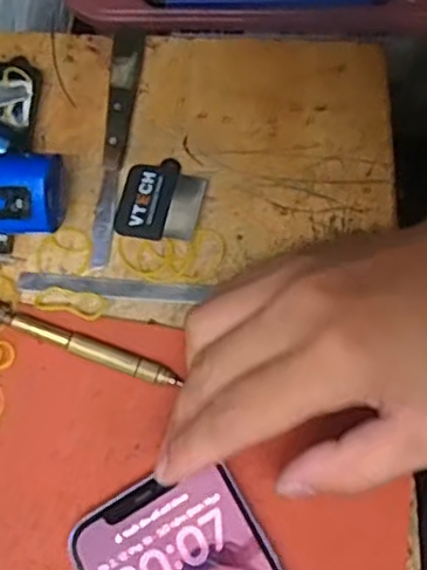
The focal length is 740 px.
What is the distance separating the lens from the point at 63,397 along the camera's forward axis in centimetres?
34.8

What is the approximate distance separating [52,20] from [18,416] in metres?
0.299

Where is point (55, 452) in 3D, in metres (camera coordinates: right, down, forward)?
(-0.069, 0.072, 0.342)

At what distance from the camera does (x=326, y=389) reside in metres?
0.267

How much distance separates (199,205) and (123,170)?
0.145 ft

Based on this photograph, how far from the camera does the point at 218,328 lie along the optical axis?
0.302 metres

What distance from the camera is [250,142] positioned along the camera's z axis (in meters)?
0.386

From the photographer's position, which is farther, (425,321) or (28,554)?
(28,554)

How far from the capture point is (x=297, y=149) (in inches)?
15.09

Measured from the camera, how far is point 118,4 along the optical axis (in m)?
0.448

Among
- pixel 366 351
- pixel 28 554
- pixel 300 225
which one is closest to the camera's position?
pixel 366 351

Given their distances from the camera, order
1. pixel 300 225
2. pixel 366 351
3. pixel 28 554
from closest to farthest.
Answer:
1. pixel 366 351
2. pixel 28 554
3. pixel 300 225

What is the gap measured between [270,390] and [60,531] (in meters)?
0.122

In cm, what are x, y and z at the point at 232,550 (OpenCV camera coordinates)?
(0.8, 10.6, 31.9)

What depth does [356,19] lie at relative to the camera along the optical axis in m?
0.445

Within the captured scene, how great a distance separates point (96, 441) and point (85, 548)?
0.141ft

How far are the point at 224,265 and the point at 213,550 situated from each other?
127 millimetres

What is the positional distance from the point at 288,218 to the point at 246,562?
0.514 ft

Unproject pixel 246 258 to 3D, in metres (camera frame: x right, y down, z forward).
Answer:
(0.017, -0.015, 0.369)

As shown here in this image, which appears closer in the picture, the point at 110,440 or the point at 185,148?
the point at 110,440

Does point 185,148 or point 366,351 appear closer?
point 366,351

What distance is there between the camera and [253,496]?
330mm

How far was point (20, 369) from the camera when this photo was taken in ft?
1.148
